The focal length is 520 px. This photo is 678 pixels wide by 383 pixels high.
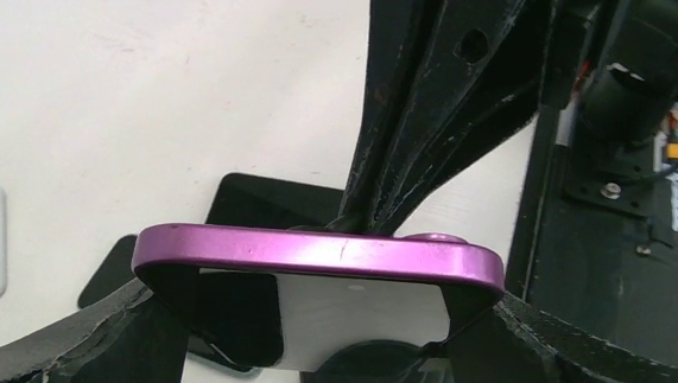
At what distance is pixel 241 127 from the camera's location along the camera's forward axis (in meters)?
0.478

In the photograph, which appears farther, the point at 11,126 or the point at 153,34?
the point at 153,34

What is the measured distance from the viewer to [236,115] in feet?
1.594

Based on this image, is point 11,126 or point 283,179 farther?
point 11,126

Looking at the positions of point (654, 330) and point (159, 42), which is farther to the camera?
point (159, 42)

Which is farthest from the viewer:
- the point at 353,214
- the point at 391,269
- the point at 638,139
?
the point at 638,139

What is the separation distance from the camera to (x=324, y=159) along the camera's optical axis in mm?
456

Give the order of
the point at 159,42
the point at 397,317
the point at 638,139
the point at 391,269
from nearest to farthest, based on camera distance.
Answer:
the point at 391,269
the point at 397,317
the point at 638,139
the point at 159,42

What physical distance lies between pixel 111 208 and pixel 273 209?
13.7cm

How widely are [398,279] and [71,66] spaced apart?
1.758 feet

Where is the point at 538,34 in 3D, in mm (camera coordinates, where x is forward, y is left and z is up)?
(150, -57, 45)

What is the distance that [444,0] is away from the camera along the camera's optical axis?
138 millimetres

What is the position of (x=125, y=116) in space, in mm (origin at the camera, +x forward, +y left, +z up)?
(484, 203, 71)

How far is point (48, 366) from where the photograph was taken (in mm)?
72

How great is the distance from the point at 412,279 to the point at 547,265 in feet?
1.120

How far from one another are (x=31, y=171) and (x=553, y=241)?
446 mm

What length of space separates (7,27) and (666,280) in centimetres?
68.4

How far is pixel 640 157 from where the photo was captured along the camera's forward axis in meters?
0.452

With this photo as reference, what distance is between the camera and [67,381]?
7.2 cm

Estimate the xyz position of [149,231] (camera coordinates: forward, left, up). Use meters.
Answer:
(0.099, 0.037, -0.008)

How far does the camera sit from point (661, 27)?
0.384 meters

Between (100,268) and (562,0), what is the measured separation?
36.1 centimetres

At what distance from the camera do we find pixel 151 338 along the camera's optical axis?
0.107m
